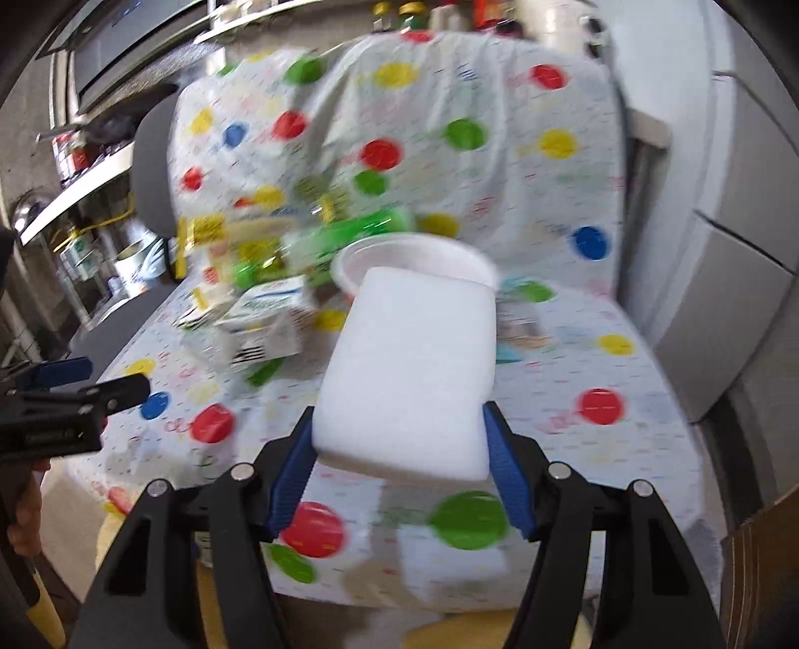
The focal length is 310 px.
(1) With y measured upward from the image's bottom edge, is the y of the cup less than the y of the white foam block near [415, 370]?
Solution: no
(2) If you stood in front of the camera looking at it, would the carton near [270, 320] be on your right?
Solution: yes
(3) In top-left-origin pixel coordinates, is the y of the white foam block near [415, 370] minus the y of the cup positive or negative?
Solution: positive
